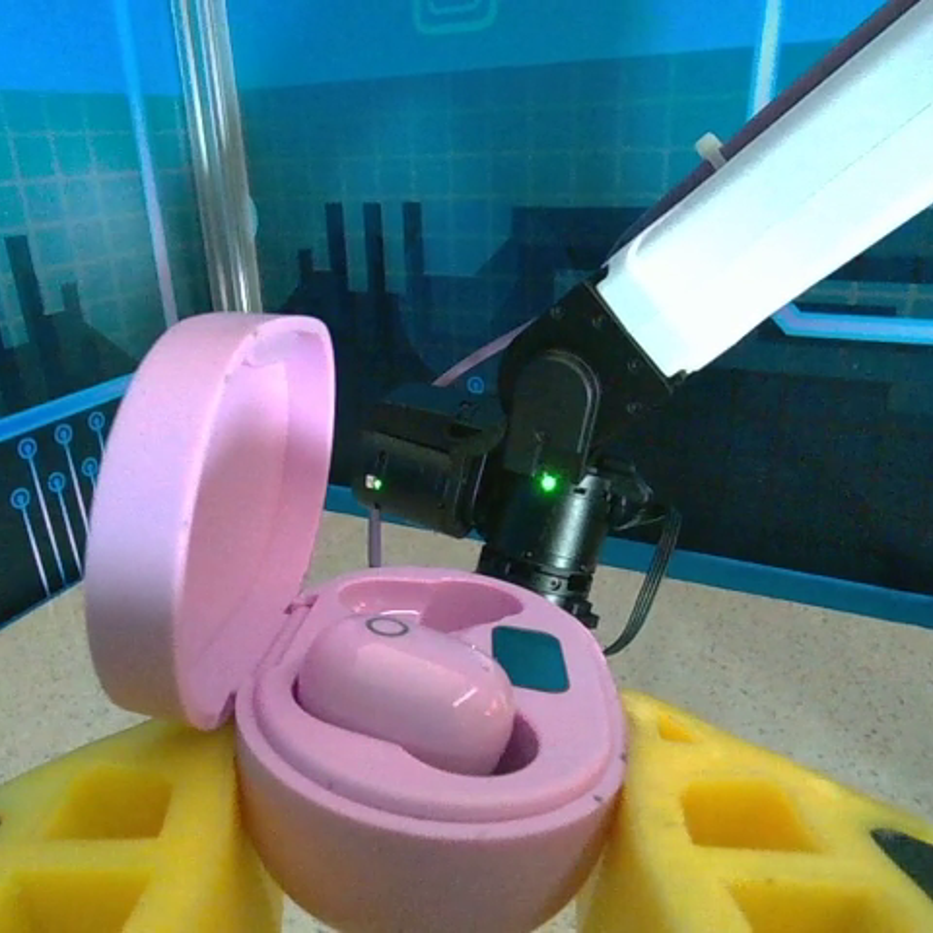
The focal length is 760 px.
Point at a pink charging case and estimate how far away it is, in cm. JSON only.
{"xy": [383, 840], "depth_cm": 5.8}
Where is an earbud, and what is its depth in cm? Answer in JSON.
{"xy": [409, 685], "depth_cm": 6.5}
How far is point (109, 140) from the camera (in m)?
0.67
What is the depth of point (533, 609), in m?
0.10
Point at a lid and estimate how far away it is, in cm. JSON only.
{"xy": [168, 529], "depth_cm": 5.5}
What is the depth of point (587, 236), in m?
0.64
